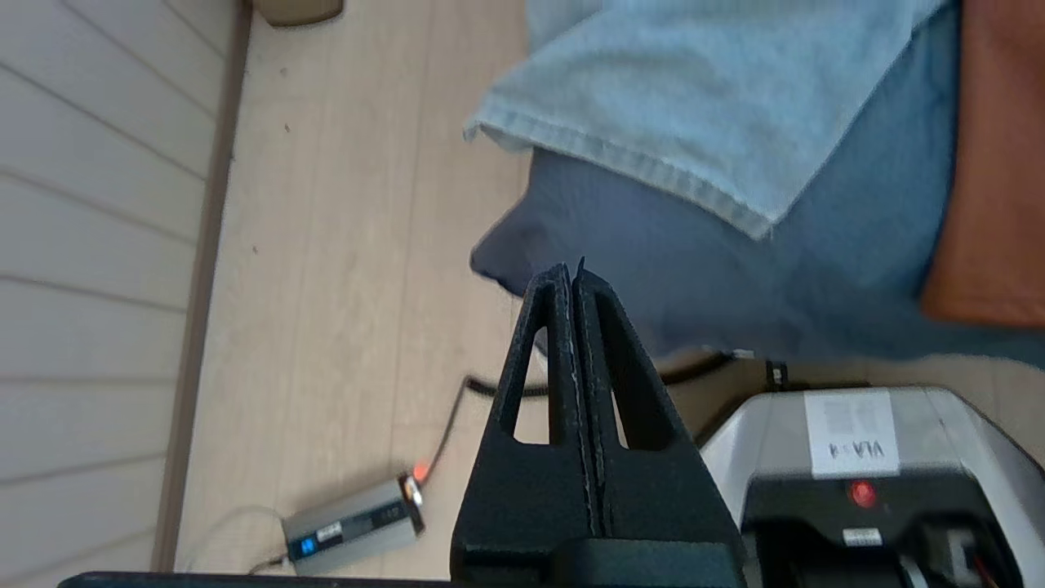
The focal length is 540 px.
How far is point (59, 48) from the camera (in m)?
0.875
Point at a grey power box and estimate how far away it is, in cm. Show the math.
Position in the image: (349, 529)
Endpoints: (287, 553), (421, 503)
Span in pixels = sqrt((421 - 287)^2 + (553 - 503)^2) = 143 px
True span ≈ 25.0 cm
Distance = focal length * true span / span in pixels = 540 * 25.0 / 143 = 94.4 cm
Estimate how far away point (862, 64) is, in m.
0.333
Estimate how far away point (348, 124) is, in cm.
121.8
